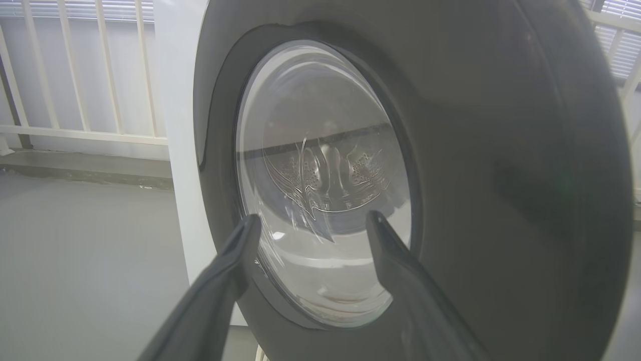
Q1. Looking at this photo, what's the depth of pixel x=59, y=109? In inches, please.
A1. 47.9

Q2. Who's farther from the camera here, pixel x=54, y=312 or pixel x=154, y=119?
A2. pixel x=154, y=119

Q3. Tell me the distance from the viewpoint to pixel x=146, y=201. In inches, please.
A3. 46.0

Q4. What is the distance between pixel x=128, y=26 and pixel x=154, y=119, measured point to point? In inches, please.
A4. 16.8

Q5. what depth is pixel x=128, y=26 at
In inches, please.
A5. 43.1

Q6. Checking: how far is pixel x=63, y=220 from my camera right now? In inches, please.
A6. 37.6

